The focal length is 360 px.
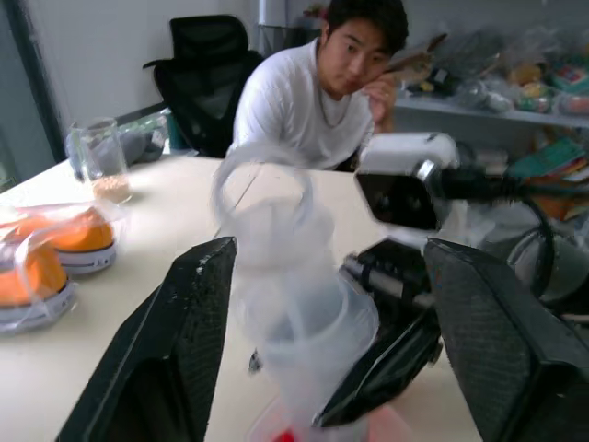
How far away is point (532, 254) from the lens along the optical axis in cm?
23.9

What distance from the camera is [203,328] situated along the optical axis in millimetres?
72

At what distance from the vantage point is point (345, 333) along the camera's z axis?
0.138m

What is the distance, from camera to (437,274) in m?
0.095

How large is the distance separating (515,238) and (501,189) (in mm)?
103

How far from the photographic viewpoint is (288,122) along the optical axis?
964mm

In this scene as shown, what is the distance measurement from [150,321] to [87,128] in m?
0.566

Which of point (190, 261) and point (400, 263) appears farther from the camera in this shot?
point (400, 263)

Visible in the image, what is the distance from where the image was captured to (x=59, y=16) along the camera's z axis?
0.920m

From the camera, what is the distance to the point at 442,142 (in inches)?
6.67

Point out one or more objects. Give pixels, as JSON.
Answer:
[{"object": "plunger ring", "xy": [262, 189]}]

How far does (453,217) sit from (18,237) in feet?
1.285

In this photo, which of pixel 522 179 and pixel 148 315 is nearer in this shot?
pixel 148 315

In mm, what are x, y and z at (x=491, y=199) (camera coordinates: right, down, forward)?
(88, -9, 161)

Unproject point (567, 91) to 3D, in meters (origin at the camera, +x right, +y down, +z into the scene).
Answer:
(1.038, -0.490, 1.365)

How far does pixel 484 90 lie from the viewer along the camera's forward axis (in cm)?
140.3

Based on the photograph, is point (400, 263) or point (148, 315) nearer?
point (148, 315)

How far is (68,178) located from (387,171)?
2.107ft
